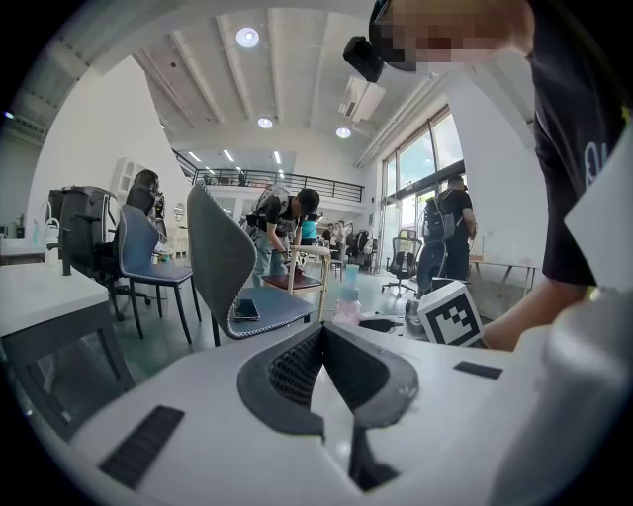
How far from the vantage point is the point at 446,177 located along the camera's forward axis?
2.42 metres

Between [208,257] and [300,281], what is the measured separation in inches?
32.89

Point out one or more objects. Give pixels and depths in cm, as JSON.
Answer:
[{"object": "bottle", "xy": [346, 302], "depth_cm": 21.2}]

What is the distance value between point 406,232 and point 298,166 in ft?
17.20

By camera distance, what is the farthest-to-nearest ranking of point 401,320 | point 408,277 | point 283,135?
point 283,135 → point 408,277 → point 401,320

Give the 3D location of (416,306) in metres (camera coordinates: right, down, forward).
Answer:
(0.139, 0.081, 0.179)

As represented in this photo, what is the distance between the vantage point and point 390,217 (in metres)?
4.27

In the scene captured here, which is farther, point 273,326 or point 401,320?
point 273,326

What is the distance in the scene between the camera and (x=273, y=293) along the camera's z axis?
735 mm

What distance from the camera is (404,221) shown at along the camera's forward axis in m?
4.08

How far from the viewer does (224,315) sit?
31.7cm

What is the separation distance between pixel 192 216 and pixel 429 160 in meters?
4.61

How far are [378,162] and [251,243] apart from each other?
20.319ft

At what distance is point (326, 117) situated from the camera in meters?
4.60

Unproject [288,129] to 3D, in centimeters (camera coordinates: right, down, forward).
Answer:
(-128.4, -521.7, 541.5)

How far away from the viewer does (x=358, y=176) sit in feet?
19.90

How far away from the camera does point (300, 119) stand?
196.06 inches

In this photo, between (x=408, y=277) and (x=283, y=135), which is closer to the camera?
(x=408, y=277)
